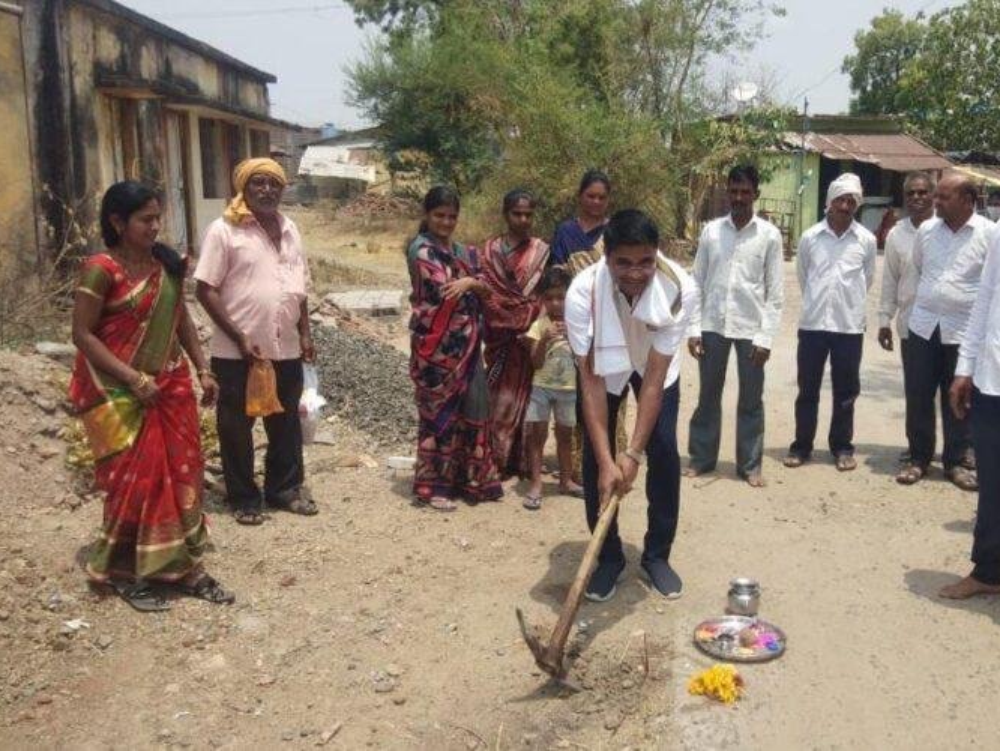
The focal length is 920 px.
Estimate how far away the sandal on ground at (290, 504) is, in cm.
474.2
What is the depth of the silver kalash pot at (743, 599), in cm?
369.7
